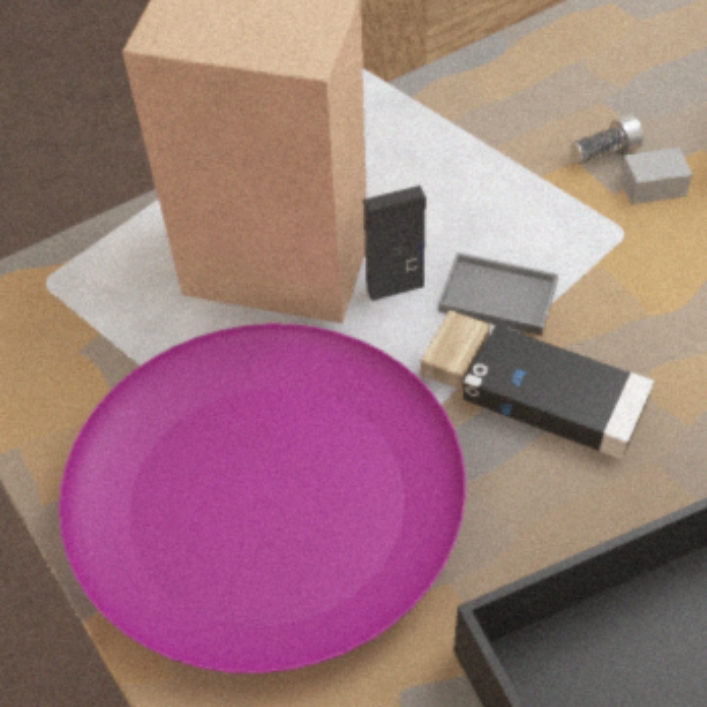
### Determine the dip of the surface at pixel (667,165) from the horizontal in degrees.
1 deg.

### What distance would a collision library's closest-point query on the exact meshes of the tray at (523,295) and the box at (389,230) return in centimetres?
1.7 cm.

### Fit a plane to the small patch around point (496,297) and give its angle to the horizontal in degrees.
0 deg.

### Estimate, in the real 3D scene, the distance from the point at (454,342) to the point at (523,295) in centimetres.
8.4 cm.

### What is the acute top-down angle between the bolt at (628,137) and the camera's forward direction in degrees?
68 deg.

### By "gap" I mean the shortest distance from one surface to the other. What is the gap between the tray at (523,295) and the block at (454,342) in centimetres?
1.0 cm.

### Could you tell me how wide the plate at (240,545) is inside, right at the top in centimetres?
27.6 cm.

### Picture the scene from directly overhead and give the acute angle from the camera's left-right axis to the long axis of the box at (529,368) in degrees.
26 deg.

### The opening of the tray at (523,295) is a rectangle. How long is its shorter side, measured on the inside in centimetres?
5.1 cm.

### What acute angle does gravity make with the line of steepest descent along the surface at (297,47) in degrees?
90 deg.

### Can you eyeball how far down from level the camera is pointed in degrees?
52 deg.

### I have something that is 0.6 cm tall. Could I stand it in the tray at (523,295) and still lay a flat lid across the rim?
Yes.

